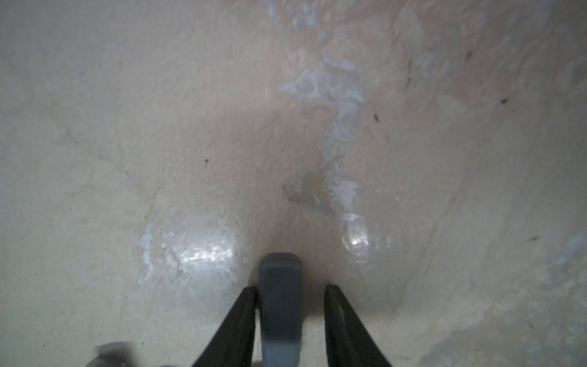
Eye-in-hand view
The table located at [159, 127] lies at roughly 83 mm from the camera.
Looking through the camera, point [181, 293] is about 100 mm away.
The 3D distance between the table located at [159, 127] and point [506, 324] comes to 182 mm.
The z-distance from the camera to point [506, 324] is 101 mm.
